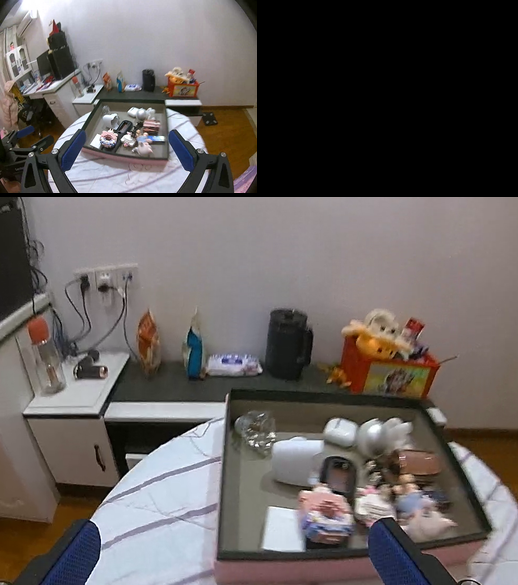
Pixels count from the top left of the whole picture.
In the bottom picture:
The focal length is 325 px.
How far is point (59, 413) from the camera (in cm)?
92.2
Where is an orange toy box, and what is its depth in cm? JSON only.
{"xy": [388, 368], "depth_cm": 99.5}
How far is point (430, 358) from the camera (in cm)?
101.5
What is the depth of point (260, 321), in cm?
114.7
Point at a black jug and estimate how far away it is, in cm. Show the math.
Location: (288, 345)
Opposite edges: (266, 341), (312, 346)
Size in pixels = √((312 − 266)² + (346 − 341)²) = 46 px
True size ≈ 15.5 cm
Depth = focal length × true size ÷ size in pixels = 325 × 15.5 ÷ 46 = 109.5 cm
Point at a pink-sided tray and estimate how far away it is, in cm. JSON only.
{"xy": [291, 568], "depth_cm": 24.8}
